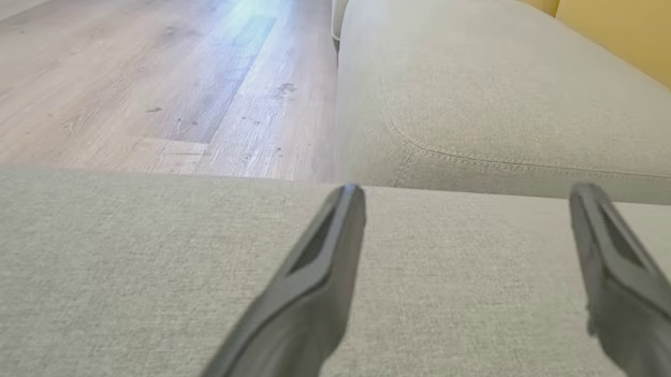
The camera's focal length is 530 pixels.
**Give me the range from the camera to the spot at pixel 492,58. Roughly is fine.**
The depth of the spot at pixel 492,58 is 72 cm.

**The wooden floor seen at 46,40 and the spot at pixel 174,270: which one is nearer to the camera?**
In this photo, of the wooden floor seen at 46,40 and the spot at pixel 174,270, the one closer to the camera is the spot at pixel 174,270.

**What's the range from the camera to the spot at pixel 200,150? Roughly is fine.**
The spot at pixel 200,150 sits 117 cm from the camera.

